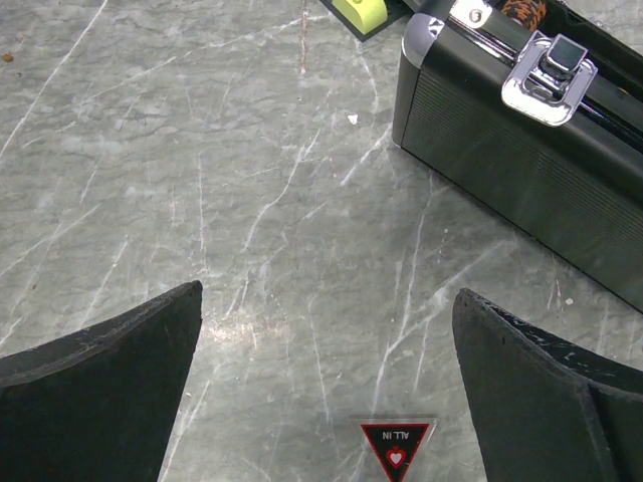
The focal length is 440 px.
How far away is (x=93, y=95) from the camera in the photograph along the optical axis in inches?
15.43

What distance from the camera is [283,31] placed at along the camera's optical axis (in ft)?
1.408

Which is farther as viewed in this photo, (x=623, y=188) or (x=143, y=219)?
(x=143, y=219)

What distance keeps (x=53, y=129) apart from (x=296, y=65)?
0.221m

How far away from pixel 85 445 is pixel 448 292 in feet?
1.066

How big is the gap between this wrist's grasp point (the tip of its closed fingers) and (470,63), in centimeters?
10.5

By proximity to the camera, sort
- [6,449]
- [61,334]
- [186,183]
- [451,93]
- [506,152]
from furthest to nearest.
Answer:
[186,183], [61,334], [506,152], [451,93], [6,449]

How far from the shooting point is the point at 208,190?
377 mm

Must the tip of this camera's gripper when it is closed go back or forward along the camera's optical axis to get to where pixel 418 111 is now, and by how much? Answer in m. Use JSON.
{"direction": "forward", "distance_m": 0.097}

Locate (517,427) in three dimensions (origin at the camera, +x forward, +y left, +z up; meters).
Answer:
(0.091, -0.043, -0.041)

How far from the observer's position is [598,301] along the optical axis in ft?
1.244

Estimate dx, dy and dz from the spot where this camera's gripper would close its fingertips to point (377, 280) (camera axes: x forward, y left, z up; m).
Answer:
(0.218, -0.046, -0.015)

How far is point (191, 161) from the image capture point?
0.383 metres

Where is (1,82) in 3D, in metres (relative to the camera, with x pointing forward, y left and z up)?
(0.388, 0.277, 0.137)

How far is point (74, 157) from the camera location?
1.230 feet

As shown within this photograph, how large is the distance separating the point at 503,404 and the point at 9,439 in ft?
0.314

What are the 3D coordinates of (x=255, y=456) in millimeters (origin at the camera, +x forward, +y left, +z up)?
(323, 49, -160)

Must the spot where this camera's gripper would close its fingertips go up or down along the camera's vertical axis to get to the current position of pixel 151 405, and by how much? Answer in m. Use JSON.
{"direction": "down", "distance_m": 0.024}

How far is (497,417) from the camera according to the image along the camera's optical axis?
103mm

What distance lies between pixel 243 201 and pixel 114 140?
0.408 ft

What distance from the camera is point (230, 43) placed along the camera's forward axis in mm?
420

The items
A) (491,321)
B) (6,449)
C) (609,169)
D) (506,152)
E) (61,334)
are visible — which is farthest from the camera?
(61,334)

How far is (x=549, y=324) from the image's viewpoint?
1.212 feet

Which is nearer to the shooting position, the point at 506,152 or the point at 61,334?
the point at 506,152

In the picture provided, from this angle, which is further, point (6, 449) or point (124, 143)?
point (124, 143)

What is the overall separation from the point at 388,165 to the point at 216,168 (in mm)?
154
